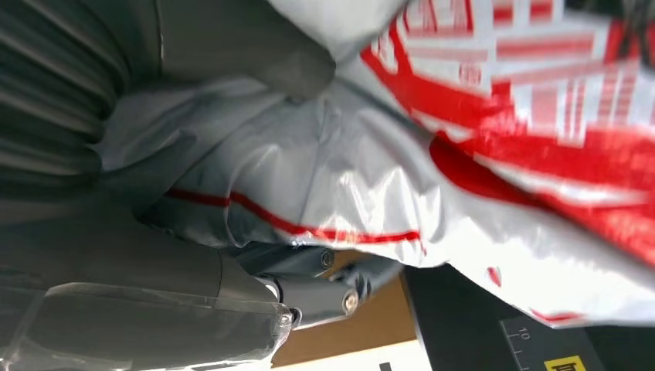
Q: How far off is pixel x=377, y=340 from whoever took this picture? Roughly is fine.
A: 27 cm
